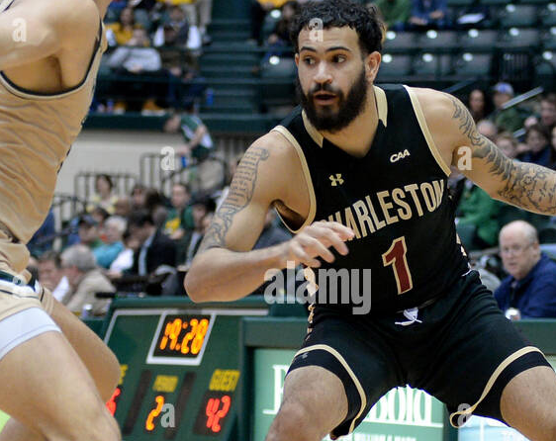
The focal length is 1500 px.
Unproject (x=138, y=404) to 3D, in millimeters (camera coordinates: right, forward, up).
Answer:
(-1167, 12446, -1536)

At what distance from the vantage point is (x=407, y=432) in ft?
32.2

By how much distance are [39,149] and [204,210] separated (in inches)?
463

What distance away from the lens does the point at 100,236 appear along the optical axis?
17817 mm

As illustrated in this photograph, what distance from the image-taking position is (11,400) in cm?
378

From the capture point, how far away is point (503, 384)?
4486 millimetres

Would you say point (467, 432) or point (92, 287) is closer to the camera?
point (467, 432)

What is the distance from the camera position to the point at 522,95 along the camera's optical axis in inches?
715

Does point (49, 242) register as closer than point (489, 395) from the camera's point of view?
No

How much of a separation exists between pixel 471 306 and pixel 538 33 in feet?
52.1

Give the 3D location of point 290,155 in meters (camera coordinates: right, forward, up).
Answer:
(0.04, 4.69, 0.20)

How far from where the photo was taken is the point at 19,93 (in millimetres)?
3988

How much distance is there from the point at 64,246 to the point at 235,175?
50.3ft

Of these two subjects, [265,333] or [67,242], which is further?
[67,242]

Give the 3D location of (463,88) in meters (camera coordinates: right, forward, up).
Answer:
(2.36, 19.21, 1.68)

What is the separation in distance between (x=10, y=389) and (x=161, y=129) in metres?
20.6

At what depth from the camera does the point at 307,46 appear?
179 inches

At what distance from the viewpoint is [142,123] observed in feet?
79.0

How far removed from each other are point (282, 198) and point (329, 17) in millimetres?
581

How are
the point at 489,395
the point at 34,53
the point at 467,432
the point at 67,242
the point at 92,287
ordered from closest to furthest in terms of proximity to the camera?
the point at 34,53 < the point at 489,395 < the point at 467,432 < the point at 92,287 < the point at 67,242

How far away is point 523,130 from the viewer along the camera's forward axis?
52.6 ft

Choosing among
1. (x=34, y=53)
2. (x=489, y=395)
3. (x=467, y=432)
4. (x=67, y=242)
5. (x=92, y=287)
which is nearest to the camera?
(x=34, y=53)

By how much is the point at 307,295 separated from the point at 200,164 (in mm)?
14640
